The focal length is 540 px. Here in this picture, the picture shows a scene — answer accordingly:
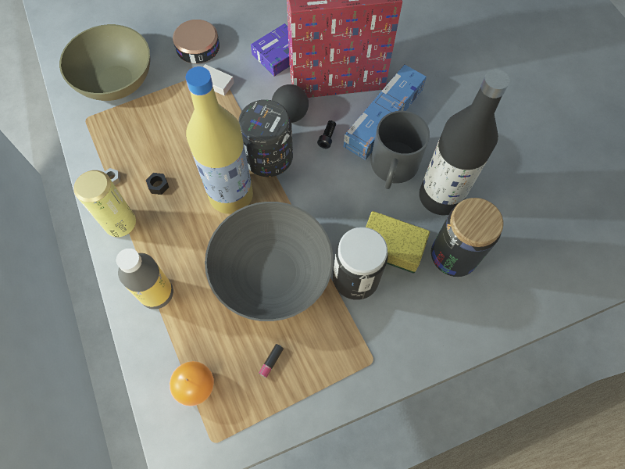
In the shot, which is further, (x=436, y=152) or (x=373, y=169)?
(x=373, y=169)

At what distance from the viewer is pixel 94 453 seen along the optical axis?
4.829ft

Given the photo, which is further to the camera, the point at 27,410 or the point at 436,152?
the point at 27,410

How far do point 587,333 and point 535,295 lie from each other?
3.420 ft

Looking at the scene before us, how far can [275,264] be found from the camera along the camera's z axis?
872 millimetres

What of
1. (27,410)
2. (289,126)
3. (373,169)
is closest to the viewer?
(289,126)

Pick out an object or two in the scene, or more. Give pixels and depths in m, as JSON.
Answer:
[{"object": "bolt", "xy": [326, 135], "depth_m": 0.955}, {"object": "mug", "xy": [399, 139], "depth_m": 0.961}, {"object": "can", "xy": [196, 41], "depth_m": 1.018}, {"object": "box", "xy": [273, 50], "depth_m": 1.019}]

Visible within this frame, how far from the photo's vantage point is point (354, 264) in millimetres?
742

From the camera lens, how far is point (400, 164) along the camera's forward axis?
883 mm

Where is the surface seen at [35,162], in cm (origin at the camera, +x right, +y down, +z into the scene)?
(-100.9, -26.3, 197.1)

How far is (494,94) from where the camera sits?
25.91 inches

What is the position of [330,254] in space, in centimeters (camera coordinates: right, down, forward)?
(2.8, 3.0, 81.4)

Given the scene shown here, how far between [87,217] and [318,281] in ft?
1.337

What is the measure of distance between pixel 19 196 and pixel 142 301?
106.6cm

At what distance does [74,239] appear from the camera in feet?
6.070

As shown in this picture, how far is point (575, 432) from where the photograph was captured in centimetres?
81.3

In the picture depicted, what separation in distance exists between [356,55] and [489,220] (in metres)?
0.372

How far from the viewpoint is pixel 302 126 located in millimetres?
986
